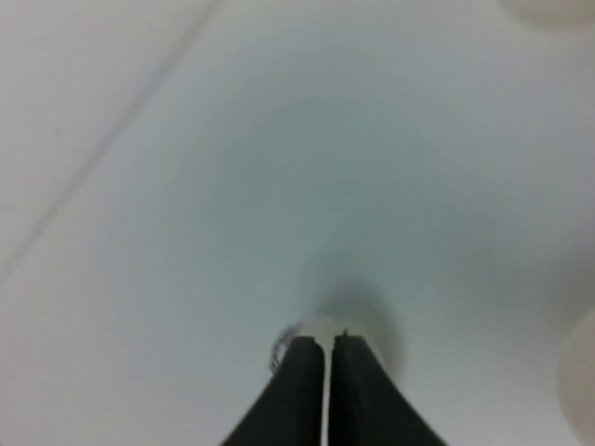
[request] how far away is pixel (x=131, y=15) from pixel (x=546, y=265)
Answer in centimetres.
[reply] approximately 20.7cm
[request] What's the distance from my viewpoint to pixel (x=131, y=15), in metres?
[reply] approximately 0.281m
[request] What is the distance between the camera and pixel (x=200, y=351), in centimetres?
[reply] approximately 31.2cm
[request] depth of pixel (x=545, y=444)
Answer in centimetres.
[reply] approximately 20.5cm
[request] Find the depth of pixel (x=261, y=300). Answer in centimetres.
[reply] approximately 29.3cm
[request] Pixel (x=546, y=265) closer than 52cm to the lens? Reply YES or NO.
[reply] YES
